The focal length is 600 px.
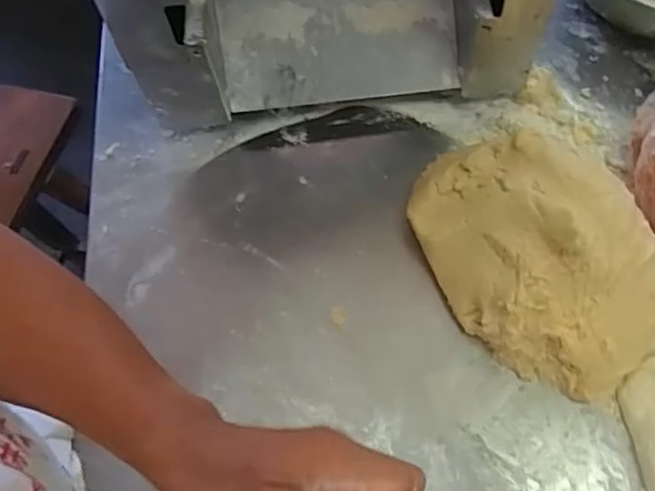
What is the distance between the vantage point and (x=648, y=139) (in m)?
0.630

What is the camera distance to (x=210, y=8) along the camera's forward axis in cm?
65.5

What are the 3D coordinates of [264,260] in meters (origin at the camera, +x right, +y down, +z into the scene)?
(-0.063, 0.013, 0.664)

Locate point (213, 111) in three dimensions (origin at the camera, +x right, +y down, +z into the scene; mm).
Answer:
(-128, -156, 700)

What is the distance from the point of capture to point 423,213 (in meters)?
0.623

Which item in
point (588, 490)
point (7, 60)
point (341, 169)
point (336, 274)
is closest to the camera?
point (588, 490)

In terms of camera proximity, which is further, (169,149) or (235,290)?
(169,149)

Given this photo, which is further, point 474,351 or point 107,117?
point 107,117

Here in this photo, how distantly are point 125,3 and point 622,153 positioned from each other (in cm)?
57.9

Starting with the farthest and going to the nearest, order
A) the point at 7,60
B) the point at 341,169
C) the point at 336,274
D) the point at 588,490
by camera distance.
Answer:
the point at 7,60, the point at 341,169, the point at 336,274, the point at 588,490

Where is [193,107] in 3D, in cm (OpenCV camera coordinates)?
(-14.7, -15.8, 68.8)

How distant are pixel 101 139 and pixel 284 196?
240mm

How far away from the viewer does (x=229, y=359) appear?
622mm

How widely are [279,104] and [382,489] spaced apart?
49.5 cm

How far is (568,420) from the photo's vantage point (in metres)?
0.578

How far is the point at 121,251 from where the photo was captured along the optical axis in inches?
27.02

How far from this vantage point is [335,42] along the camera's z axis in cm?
70.0

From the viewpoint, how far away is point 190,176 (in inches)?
28.62

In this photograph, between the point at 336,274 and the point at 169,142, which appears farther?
the point at 169,142

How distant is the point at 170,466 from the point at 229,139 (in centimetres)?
46.3

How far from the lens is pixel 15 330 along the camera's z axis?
391mm

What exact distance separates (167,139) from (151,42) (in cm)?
17.0

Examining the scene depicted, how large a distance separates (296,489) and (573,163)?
428mm
